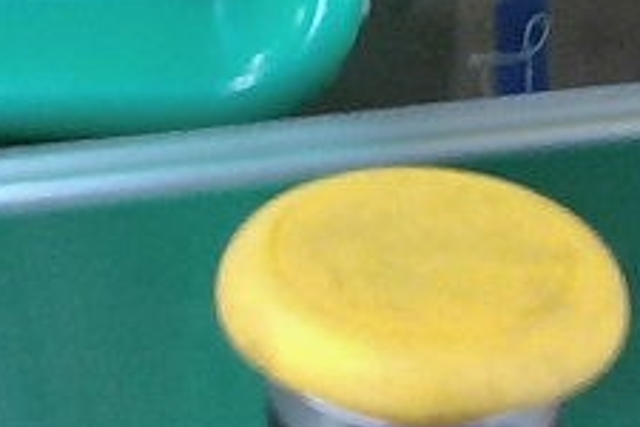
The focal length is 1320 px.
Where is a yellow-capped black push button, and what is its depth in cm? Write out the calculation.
Location: (419, 297)
Edge pixels: (220, 297), (627, 297)
Span in pixels = 627 - 220 = 407 px
Physical span ≈ 3.7 cm
Depth = focal length · physical span / span in pixels = 1320 · 3.7 / 407 = 12.0 cm
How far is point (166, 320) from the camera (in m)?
0.189
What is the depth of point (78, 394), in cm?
19.1
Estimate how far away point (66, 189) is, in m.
0.191
